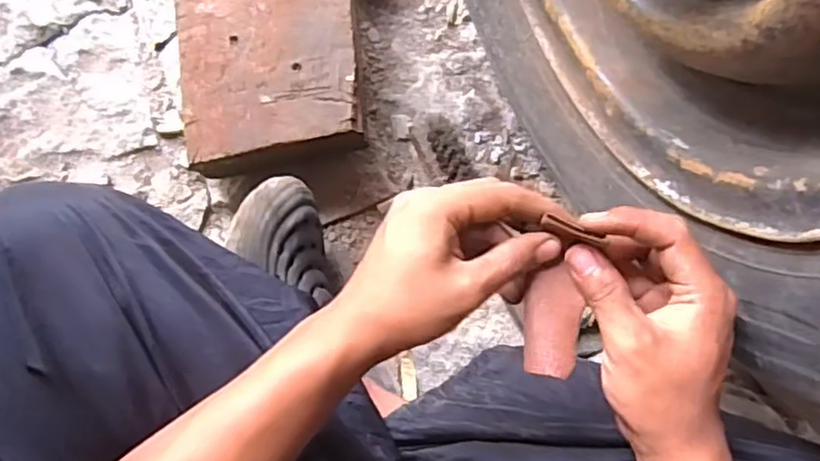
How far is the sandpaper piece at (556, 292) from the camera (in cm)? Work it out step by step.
Opposite edges: (570, 217), (544, 375)
Actual size ≈ 9.1 cm
Size in pixels = √((570 - 544)² + (375 - 217)²) = 160 px
Focal length ≈ 640 px
Depth = focal length · actual size / size in pixels = 640 · 9.1 / 160 = 36.4 cm
